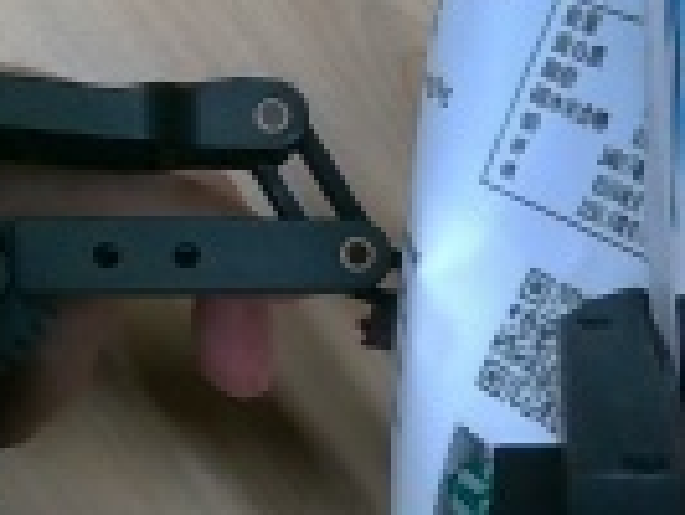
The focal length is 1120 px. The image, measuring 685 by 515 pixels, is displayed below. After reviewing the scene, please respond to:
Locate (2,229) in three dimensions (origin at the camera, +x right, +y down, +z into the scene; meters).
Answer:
(-0.042, -0.003, 0.155)

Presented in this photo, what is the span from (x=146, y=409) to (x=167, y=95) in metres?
0.124

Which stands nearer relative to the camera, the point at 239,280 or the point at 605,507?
the point at 605,507

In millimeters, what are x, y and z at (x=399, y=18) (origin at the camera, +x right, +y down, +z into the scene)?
(14, -54, 264)

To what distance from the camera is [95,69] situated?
279mm

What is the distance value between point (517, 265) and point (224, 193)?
0.206 ft

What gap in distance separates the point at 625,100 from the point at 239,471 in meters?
0.161

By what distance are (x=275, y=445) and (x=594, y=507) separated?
18.4 centimetres

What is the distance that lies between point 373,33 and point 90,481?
0.394ft

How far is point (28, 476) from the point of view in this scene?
10.61 inches

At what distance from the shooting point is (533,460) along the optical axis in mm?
89

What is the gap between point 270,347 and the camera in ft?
0.613

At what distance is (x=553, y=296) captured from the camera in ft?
0.402

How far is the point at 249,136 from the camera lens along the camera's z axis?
0.514 feet

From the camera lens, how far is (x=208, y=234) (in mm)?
156

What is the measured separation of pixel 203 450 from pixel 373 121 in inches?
3.29

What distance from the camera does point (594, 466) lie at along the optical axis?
77mm

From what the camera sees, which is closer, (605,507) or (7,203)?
(605,507)

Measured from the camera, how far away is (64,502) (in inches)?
10.49

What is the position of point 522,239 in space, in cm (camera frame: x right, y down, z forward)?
(2.0, -0.2, 12.4)
